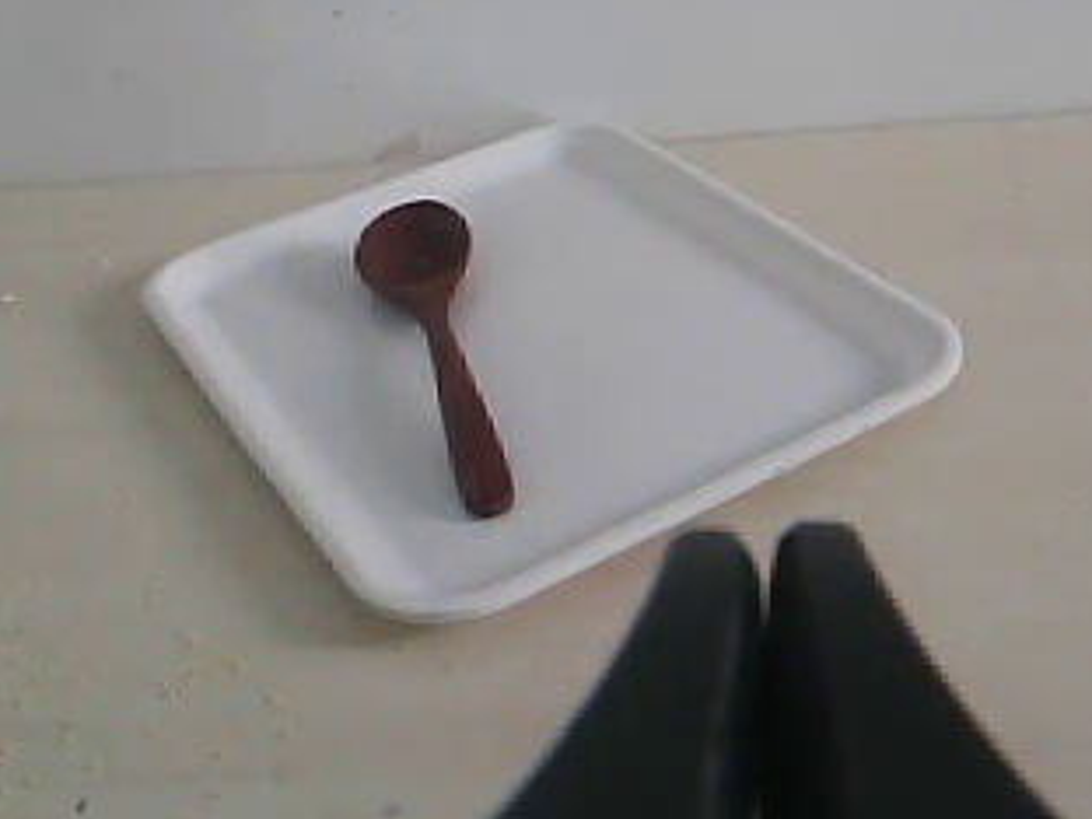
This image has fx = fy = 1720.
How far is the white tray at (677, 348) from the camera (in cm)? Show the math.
Real size ≈ 19.5 cm
Opposite edges: (264, 470), (782, 222)
Apparent size = √((782 − 264)² + (470 − 222)²) = 574 px
Distance = focal length × real size ÷ apparent size = 1720 × 19.5 ÷ 574 = 58.4 cm
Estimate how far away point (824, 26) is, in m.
0.679
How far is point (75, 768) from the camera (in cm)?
41.4
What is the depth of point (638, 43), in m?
0.685
